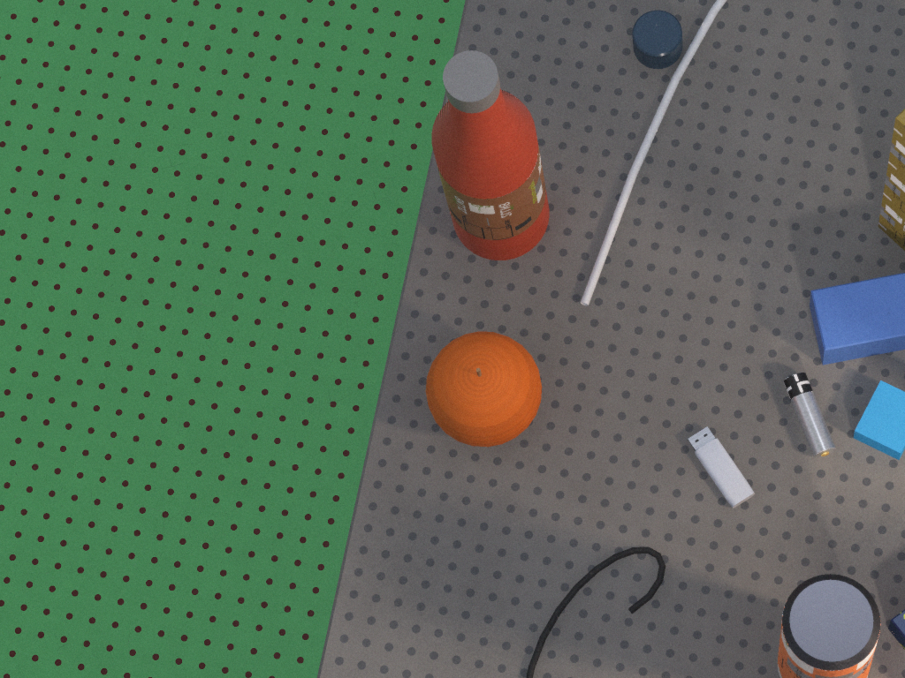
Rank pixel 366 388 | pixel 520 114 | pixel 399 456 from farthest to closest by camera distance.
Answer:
1. pixel 366 388
2. pixel 399 456
3. pixel 520 114

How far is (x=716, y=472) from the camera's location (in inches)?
68.50

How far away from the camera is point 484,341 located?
172.3cm

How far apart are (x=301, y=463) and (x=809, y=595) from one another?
939 millimetres

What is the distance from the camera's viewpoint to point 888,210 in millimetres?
1740

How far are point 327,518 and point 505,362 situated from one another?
761mm

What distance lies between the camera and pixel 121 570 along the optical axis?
96.65 inches

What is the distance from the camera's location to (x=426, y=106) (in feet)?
8.365

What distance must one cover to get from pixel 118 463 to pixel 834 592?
1022 millimetres

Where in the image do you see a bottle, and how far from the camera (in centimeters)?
[489,161], 164.9 centimeters

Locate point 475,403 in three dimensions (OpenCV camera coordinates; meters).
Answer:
(0.013, 0.038, 1.710)

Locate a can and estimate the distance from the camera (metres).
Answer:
[828,629], 1.580 metres

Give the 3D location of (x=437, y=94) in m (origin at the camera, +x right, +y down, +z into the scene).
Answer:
(-0.013, -0.213, 2.552)

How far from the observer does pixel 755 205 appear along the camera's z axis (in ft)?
5.882

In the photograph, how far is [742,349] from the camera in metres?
1.768

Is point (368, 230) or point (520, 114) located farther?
point (368, 230)

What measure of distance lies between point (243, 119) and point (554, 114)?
2.564 ft

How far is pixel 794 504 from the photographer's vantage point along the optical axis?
1.738 metres
